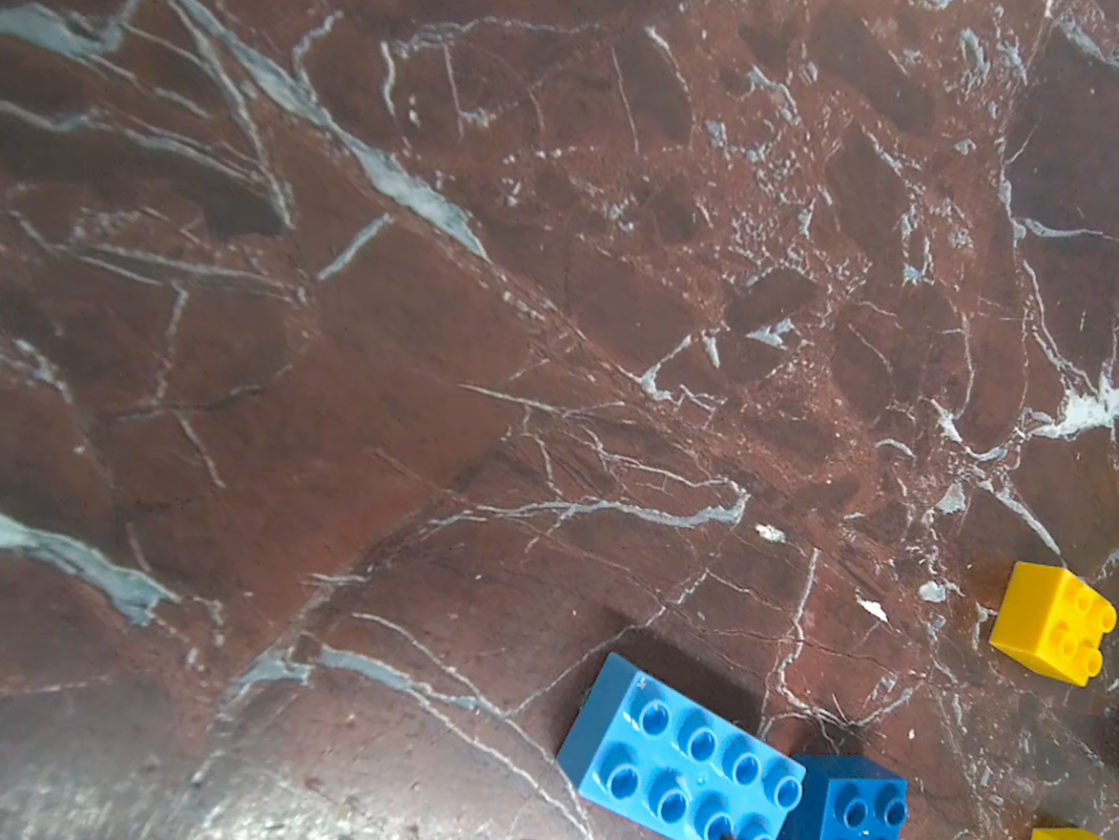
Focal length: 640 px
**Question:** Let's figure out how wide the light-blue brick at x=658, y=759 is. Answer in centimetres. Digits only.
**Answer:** 3.2

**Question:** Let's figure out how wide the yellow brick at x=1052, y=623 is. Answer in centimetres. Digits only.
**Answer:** 3.6

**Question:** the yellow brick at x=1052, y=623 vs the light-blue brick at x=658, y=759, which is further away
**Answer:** yellow brick

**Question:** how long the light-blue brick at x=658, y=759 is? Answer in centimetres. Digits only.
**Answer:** 6.6

